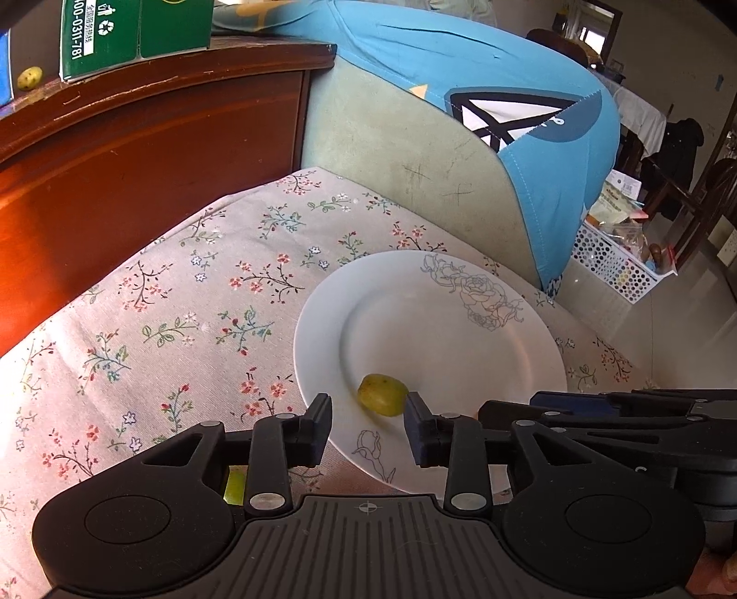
1. What distance is the spot at pixel column 213, row 305 from the camera at in inches?
9.5 in.
2. What distance is the spot at pixel column 395, row 167 from the camera at in inches?
13.2 in.
3. What distance is the spot at pixel column 653, row 319 from the camera at in inches?
38.6 in.
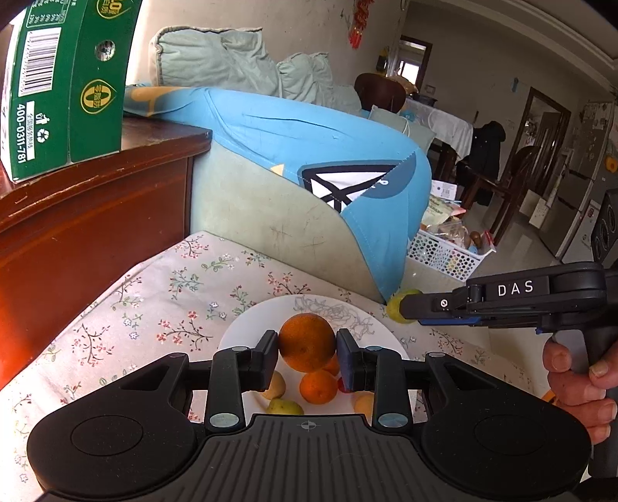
4. What distance is the spot at pixel column 349, row 472 from the camera at in inches?
1.8 in.
5. What distance is the spot at pixel column 342, row 172 from the camera at in inches?
12.5 in.
6. What distance is the spot at pixel column 552, row 216 from the camera at in inches?
95.8 in.
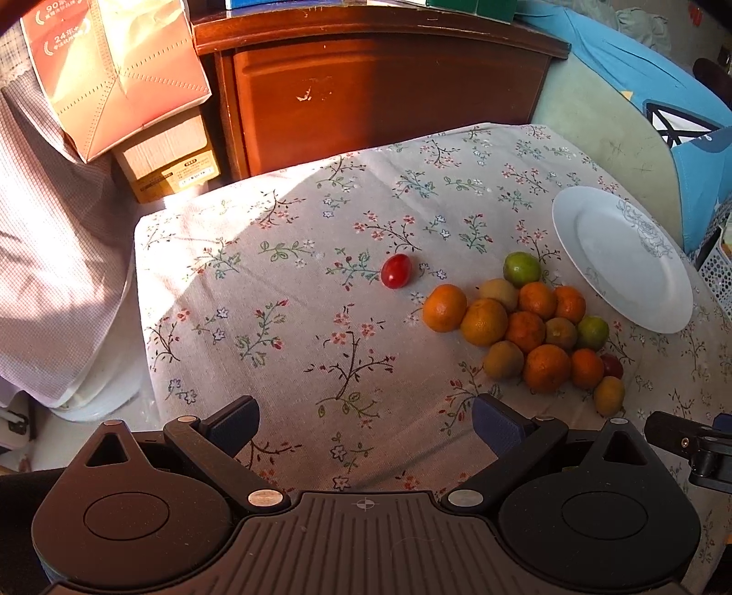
7. What distance is the spot at pixel column 362, row 203 from the camera at in inches?
11.9 in.
8. What distance is the spot at pixel column 315, row 186 from the camera at in inches?
12.3 in.
9. What distance is the spot at pixel column 126, row 298 from the camera at in inches?
16.0 in.
